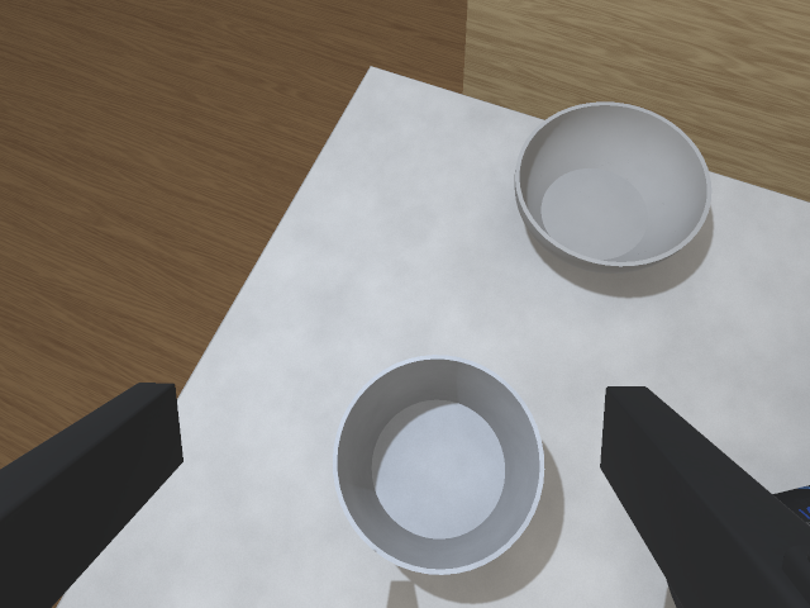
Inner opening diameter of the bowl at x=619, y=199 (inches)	4 inches
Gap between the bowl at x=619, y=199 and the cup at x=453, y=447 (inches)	4 inches
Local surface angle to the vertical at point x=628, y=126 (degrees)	16°
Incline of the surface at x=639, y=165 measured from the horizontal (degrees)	51°
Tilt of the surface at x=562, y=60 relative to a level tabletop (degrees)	90°
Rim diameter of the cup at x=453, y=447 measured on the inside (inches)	4 inches
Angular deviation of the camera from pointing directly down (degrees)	21°
